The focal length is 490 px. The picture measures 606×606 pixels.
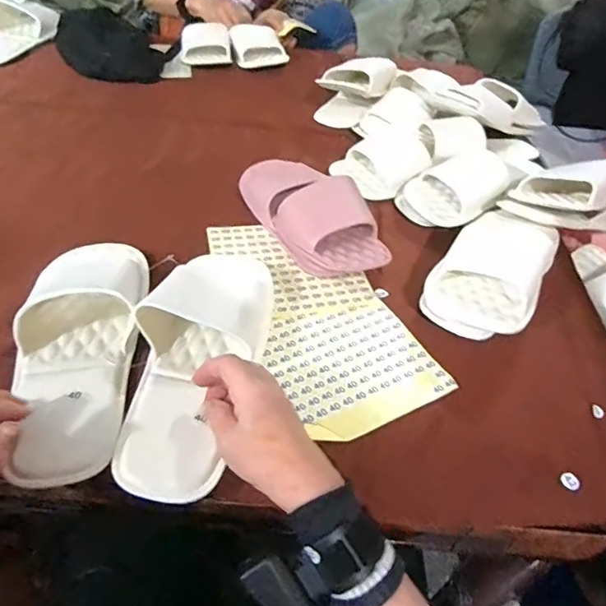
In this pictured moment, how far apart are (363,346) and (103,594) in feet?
1.025

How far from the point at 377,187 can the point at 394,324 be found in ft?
0.839

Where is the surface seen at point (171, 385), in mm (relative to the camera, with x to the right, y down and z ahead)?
(-117, 73, 437)

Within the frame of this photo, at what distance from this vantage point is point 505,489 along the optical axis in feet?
1.372

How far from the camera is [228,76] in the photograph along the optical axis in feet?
3.135

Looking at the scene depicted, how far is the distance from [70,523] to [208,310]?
20.8cm

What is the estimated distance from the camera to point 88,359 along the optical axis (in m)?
0.451

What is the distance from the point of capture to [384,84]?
2.695 feet

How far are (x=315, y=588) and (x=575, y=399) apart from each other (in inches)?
12.22

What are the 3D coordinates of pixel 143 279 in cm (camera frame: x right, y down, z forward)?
(-17.0, -2.5, 52.7)

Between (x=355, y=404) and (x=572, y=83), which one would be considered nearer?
(x=355, y=404)

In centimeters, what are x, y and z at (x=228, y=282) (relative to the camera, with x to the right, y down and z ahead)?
(-7.3, -2.0, 49.0)

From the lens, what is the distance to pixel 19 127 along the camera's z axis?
29.15 inches

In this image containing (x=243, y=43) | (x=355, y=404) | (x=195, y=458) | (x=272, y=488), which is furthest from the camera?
(x=243, y=43)

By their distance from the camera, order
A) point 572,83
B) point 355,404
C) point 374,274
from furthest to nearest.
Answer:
point 572,83 → point 374,274 → point 355,404

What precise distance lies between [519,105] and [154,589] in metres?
0.824

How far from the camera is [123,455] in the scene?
15.22 inches

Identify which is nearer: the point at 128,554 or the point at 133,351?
the point at 128,554

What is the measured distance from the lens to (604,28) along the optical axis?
1180 mm

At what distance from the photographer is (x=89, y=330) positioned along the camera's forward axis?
47.2 cm

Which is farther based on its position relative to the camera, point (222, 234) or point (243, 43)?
point (243, 43)

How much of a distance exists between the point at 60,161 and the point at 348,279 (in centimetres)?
43.1

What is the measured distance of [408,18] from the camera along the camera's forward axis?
1957mm
